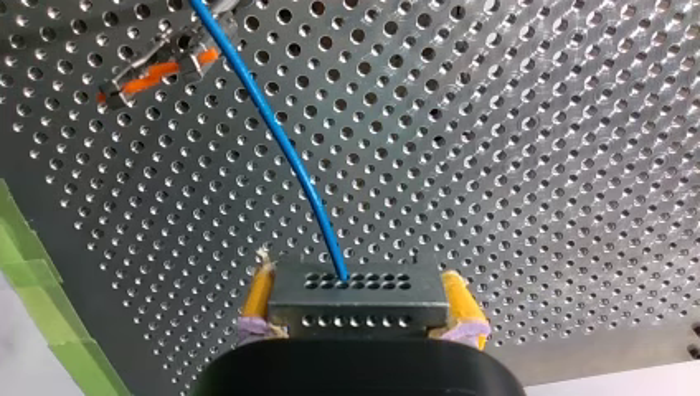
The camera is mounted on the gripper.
Who is nearer to the camera, the orange clip at 156,73 or pixel 111,220? the orange clip at 156,73
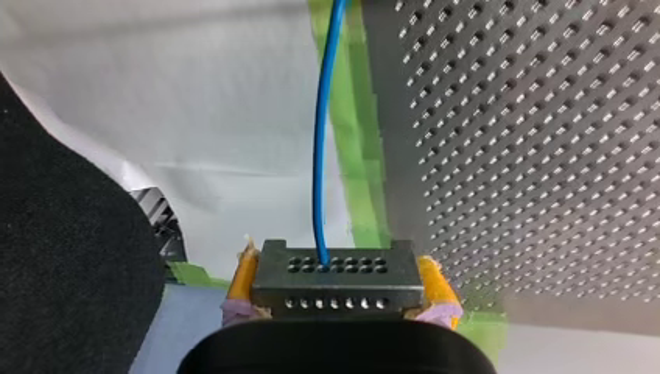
Who is nearer to the camera, pixel 11,248 or pixel 178,25? pixel 178,25
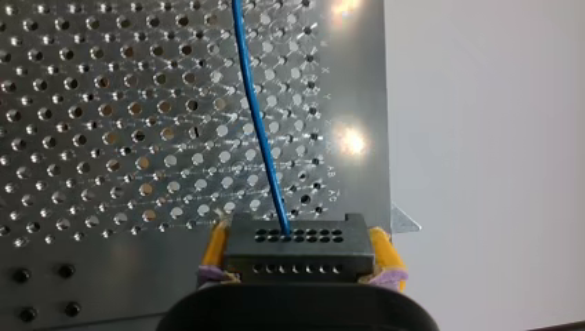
Who is nearer to the camera, pixel 10,73 or pixel 473,231? pixel 10,73
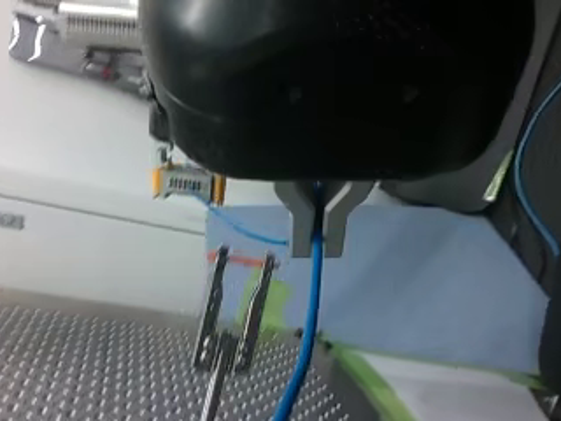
Who is nearer to the camera, pixel 18,109 or the clip at 225,348? the clip at 225,348
